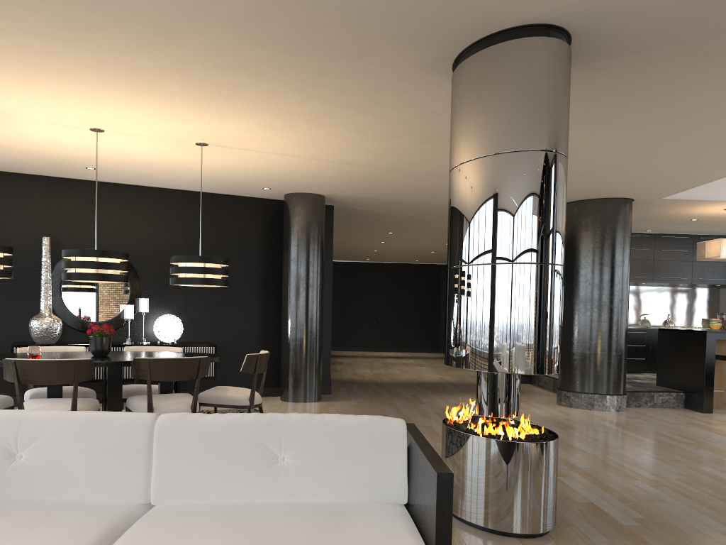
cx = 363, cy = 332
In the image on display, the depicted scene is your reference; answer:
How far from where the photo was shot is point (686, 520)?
3.76 meters

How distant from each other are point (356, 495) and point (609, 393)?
6.54m

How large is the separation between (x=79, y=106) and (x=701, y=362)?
768cm

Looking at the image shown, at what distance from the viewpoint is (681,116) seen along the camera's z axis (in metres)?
4.71

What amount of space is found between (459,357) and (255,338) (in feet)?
17.6

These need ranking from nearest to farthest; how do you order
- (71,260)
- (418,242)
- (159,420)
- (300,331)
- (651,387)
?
(159,420) → (71,260) → (300,331) → (651,387) → (418,242)

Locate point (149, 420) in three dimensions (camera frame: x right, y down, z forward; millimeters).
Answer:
(-810, 333, 2372)

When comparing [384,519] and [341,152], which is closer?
[384,519]

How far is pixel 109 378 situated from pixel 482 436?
3317 mm

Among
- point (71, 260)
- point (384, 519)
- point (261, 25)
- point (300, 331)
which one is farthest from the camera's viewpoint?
point (300, 331)

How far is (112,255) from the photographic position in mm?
5307

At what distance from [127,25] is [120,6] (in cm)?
22

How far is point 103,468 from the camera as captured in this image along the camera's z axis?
90.7 inches

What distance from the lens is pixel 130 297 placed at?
7.85m

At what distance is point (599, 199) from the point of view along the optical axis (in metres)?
8.05

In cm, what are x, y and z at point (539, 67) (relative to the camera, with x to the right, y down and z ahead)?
(93, -139, 328)

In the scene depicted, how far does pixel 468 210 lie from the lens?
11.7 ft

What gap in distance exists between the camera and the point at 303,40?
3.55 metres

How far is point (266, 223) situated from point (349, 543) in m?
7.18

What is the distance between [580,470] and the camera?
4943 mm

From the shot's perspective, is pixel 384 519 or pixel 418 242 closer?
pixel 384 519

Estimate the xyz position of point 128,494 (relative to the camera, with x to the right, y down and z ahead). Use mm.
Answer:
(-866, 600, 2312)

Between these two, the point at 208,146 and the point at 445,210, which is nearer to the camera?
the point at 208,146
